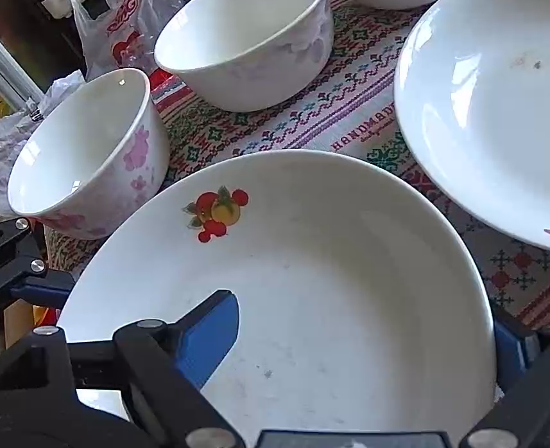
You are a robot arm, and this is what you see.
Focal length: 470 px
**Question:** Which one is less deep in the scene, the point at (404, 405) or the point at (425, 33)? Format: JSON
**Answer:** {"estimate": "point at (404, 405)"}

**Question:** Which one is less deep in the scene, the point at (260, 182) or the point at (336, 128)? Format: JSON
**Answer:** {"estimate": "point at (260, 182)"}

**Question:** Which one is less deep in the scene, the point at (441, 216) or the point at (48, 17)? Format: JSON
**Answer:** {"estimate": "point at (441, 216)"}

**Question:** What depth does the camera see the point at (403, 267) at in metres? Format: JSON
**Answer:** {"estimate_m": 0.146}

